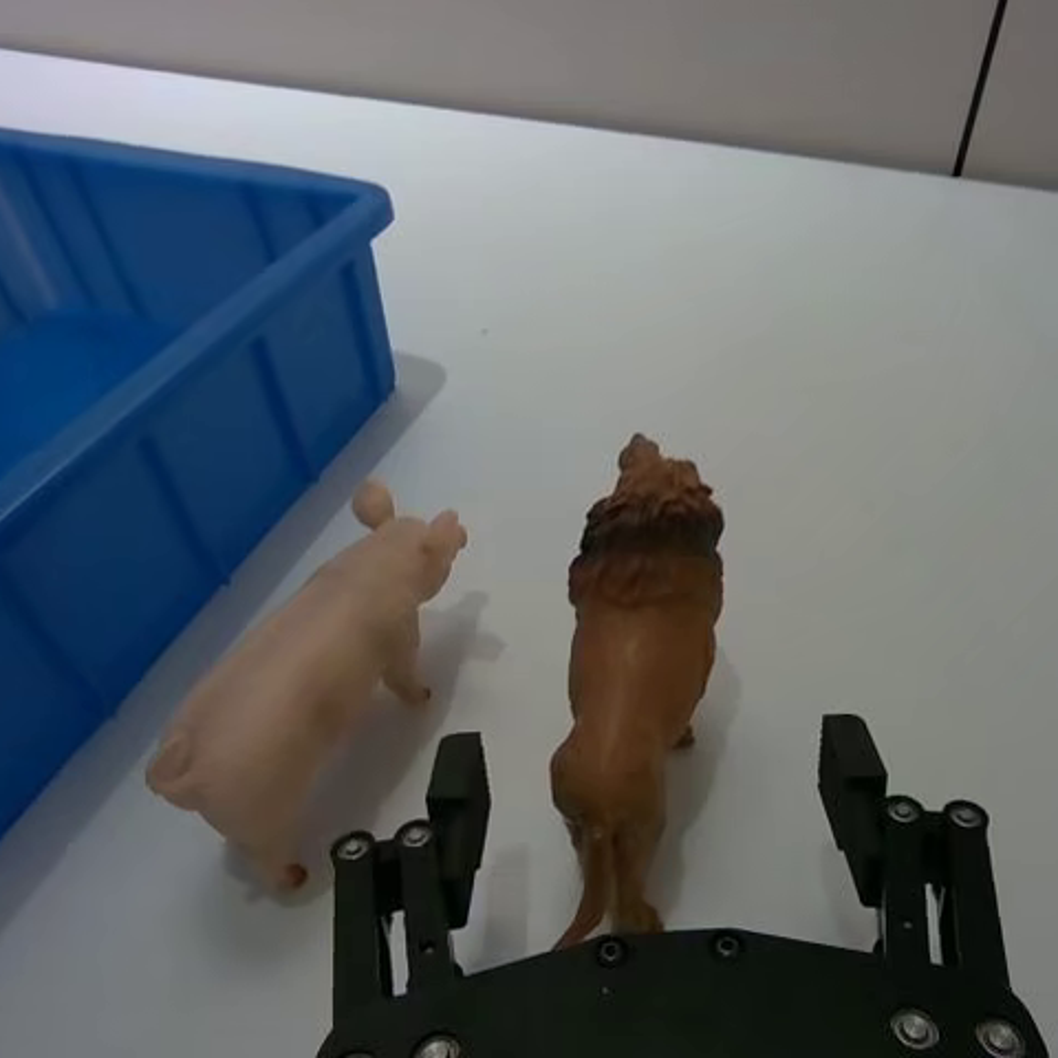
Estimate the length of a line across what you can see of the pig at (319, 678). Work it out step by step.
Physical size ≈ 8.4 cm
Endpoints: (216, 832), (428, 518)
Size in pixels = √((428 - 216)² + (832 - 518)²) = 379 px
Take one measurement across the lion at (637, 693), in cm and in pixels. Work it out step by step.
Physical size ≈ 2.8 cm
Endpoints: (568, 686), (702, 700)
Size in pixels = √((702 - 568)² + (700 - 686)²) = 135 px
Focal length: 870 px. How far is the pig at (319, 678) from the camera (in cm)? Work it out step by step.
Depth = focal length × physical size / size in pixels = 870 × 8.4 / 379 = 19.3 cm
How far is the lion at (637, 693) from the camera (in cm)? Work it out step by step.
Depth = focal length × physical size / size in pixels = 870 × 2.8 / 135 = 18.0 cm
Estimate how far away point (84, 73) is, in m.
0.556
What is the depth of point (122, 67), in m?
0.576
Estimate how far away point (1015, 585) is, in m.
0.258
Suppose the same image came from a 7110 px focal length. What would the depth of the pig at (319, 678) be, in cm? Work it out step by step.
Depth = focal length × physical size / size in pixels = 7110 × 8.4 / 379 = 157.6 cm
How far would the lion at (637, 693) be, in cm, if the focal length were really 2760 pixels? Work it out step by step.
Depth = focal length × physical size / size in pixels = 2760 × 2.8 / 135 = 57.2 cm
